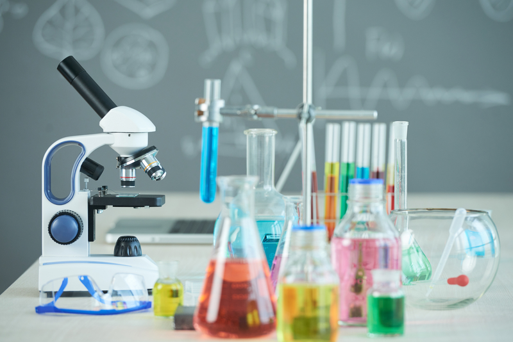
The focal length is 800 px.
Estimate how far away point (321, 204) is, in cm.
127.3
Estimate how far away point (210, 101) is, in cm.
73.9
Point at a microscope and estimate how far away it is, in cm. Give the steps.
Location: (83, 203)
Opposite edges: (75, 290), (102, 90)
Span in the image = √((102 − 75)² + (290 − 90)²) = 202 px
True span ≈ 23.0 cm
Depth = focal length × true span ÷ span in the image = 800 × 23.0 ÷ 202 = 91.1 cm
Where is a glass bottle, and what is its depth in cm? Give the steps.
Location: (363, 247)
Opposite edges: (353, 324), (372, 179)
Span in the image = √((372 − 353)² + (324 − 179)²) = 146 px
True span ≈ 13.3 cm
Depth = focal length × true span ÷ span in the image = 800 × 13.3 ÷ 146 = 72.9 cm
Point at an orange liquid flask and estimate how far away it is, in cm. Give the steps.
Location: (237, 271)
Opposite edges: (236, 337), (238, 176)
Span in the image = √((238 − 236)² + (337 − 176)²) = 161 px
True span ≈ 14.1 cm
Depth = focal length × true span ÷ span in the image = 800 × 14.1 ÷ 161 = 70.1 cm
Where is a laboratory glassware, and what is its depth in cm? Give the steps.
Location: (408, 240)
Opposite edges: (396, 121), (415, 280)
Span in the image = √((415 − 396)² + (280 − 121)²) = 160 px
True span ≈ 16.2 cm
Depth = focal length × true span ÷ span in the image = 800 × 16.2 ÷ 160 = 81.0 cm
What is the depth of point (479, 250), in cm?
77.7
